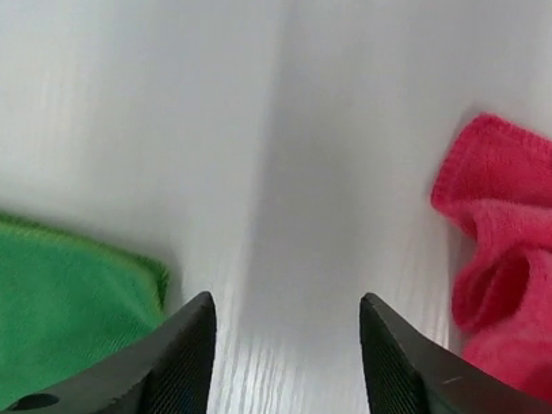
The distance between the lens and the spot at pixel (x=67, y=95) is 222 millimeters.
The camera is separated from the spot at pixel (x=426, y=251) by 202 millimeters.
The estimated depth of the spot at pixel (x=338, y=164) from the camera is 207 millimeters.
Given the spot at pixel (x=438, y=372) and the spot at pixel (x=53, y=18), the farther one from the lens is the spot at pixel (x=53, y=18).
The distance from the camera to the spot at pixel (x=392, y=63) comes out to 205 millimeters.
